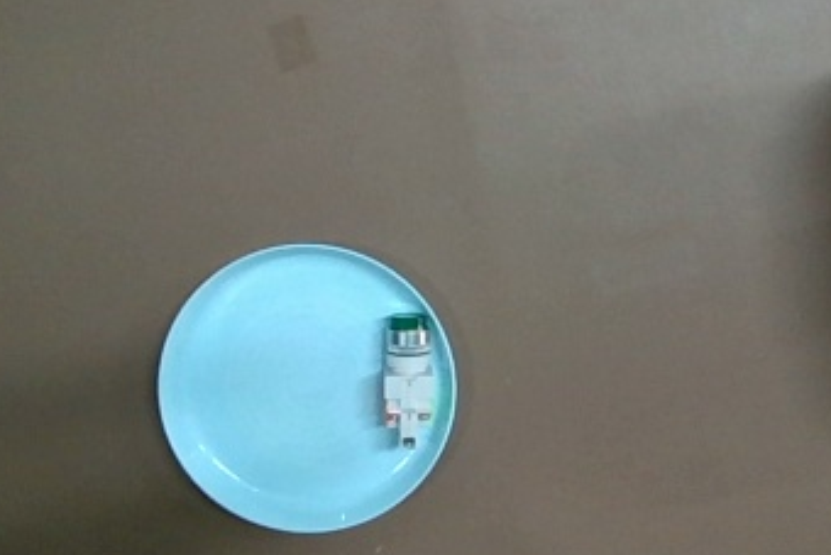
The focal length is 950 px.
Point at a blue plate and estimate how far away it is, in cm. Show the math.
Pixel: (270, 365)
Edge pixels: (160, 388), (455, 388)
Size in the image = 455 − 160 = 295 px
Physical size ≈ 18.4 cm
Distance = focal length × physical size ÷ size in the image = 950 × 18.4 ÷ 295 = 59.3 cm
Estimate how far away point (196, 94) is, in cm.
58.4
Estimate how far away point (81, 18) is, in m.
0.575
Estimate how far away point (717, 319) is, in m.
0.616
